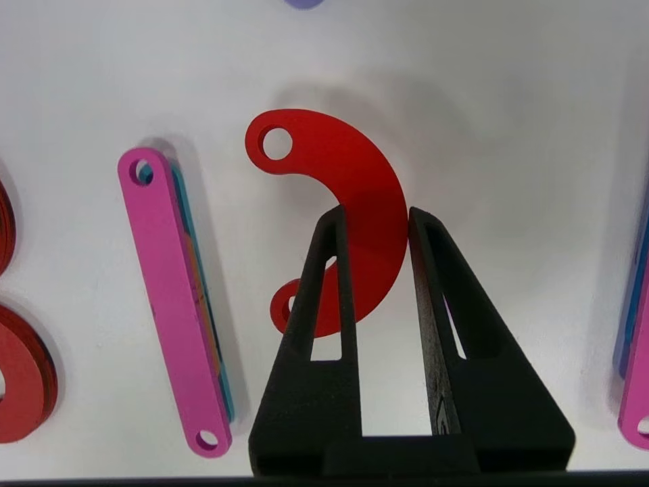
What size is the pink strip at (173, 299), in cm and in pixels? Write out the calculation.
Real size ≈ 13.0 cm
Endpoints: (139, 148), (210, 456)
Size in the image = √((210 - 139)² + (456 - 148)²) = 316 px
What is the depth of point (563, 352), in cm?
15.8
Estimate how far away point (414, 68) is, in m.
0.144
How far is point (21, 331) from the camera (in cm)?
19.3
